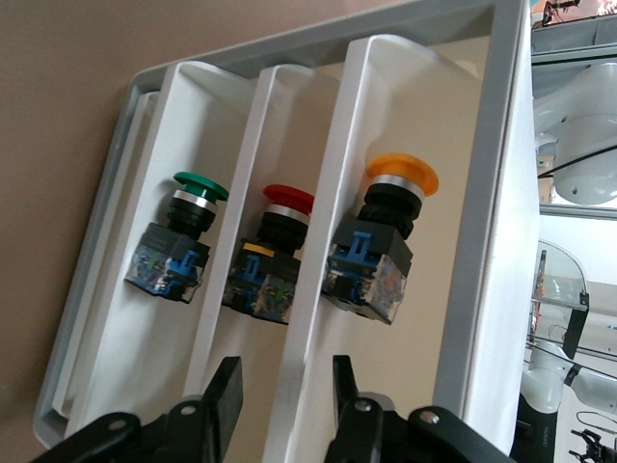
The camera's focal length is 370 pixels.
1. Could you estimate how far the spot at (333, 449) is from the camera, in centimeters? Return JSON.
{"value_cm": 8.9}
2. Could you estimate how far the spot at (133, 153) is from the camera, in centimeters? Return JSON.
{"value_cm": 28.9}
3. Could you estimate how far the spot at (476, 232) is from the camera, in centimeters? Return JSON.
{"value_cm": 13.5}
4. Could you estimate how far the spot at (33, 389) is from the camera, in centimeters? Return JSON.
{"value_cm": 27.4}
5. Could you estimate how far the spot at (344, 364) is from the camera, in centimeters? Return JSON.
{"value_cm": 14.9}
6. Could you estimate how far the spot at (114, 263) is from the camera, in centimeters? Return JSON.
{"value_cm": 23.3}
